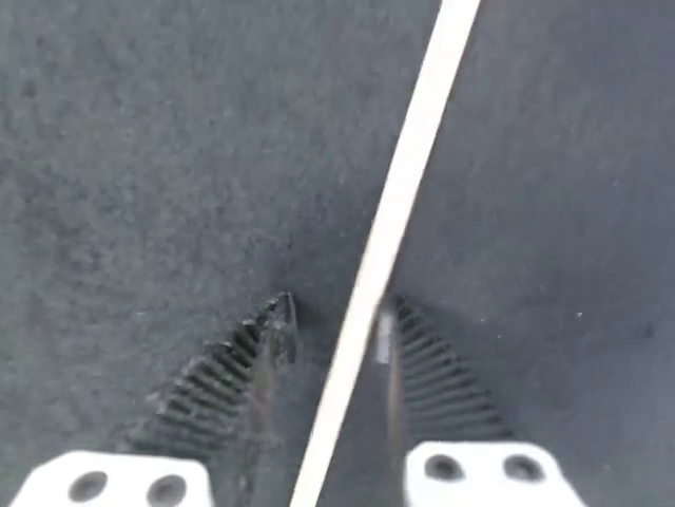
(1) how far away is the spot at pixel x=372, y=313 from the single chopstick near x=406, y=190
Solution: Approximately 1.3 inches.
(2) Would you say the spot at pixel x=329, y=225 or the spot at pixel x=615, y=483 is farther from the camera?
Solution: The spot at pixel x=615, y=483.
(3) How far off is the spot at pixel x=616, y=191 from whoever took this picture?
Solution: Approximately 4.9 inches.
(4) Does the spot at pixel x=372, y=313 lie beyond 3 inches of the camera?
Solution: Yep.
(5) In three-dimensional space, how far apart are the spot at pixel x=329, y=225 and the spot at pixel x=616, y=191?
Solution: Approximately 2.9 inches.
